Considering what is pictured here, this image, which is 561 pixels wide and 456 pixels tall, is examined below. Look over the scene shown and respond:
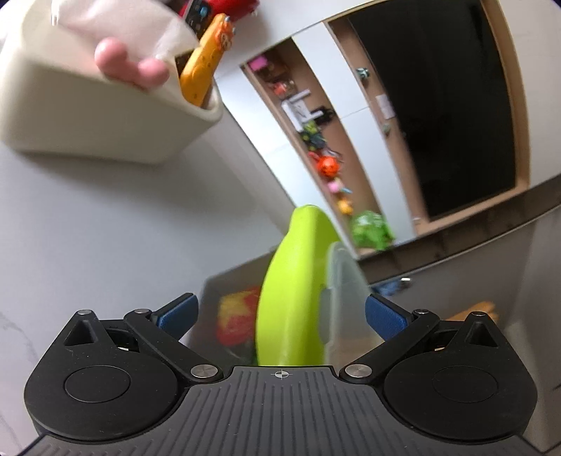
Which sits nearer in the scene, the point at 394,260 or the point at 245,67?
the point at 245,67

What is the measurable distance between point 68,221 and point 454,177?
2140mm

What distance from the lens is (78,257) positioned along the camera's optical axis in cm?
15.5

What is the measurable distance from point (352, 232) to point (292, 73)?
126.1 cm

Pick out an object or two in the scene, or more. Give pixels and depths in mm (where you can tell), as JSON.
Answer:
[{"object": "beige desk organiser", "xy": [105, 116], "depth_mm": 145}, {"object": "lime green container", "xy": [293, 291]}, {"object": "white table", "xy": [105, 246], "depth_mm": 181}, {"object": "frosted clear lid", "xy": [345, 302]}]

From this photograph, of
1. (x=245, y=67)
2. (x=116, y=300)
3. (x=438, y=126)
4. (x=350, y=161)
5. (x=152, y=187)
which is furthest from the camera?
(x=350, y=161)

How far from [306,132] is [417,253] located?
150.2 centimetres

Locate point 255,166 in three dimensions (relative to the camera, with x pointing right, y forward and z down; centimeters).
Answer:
(-14.9, 150.2, -37.4)

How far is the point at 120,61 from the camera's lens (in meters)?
0.11

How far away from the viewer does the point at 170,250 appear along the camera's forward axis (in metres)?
0.25

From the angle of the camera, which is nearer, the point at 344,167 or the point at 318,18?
the point at 318,18

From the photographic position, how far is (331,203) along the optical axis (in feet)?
6.00

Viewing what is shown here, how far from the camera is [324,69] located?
48.94 inches

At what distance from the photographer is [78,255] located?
155 millimetres

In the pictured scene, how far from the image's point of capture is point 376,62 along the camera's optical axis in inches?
49.58

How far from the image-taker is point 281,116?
147.6 cm

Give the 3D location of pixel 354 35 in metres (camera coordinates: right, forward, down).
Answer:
(0.430, 1.194, -1.141)

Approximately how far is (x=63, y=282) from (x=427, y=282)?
9.206ft
